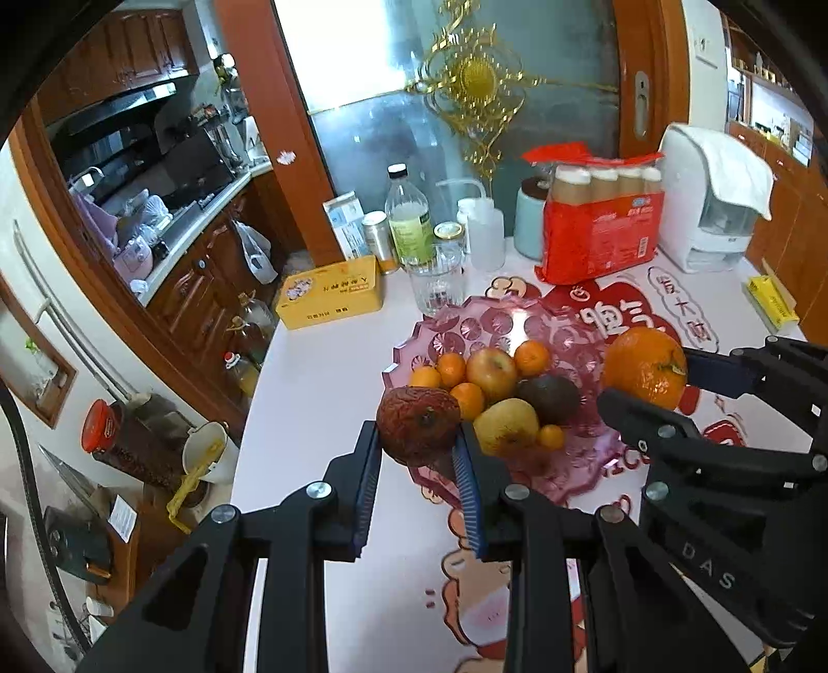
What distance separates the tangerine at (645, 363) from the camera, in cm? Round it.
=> 11 cm
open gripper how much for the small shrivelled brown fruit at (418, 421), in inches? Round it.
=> 1 in
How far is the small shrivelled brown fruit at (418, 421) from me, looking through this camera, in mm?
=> 107 mm
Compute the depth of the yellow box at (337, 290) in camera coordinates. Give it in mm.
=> 515 mm
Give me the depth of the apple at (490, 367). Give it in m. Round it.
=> 0.35 m
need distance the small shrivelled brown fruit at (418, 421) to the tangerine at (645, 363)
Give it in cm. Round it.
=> 10 cm
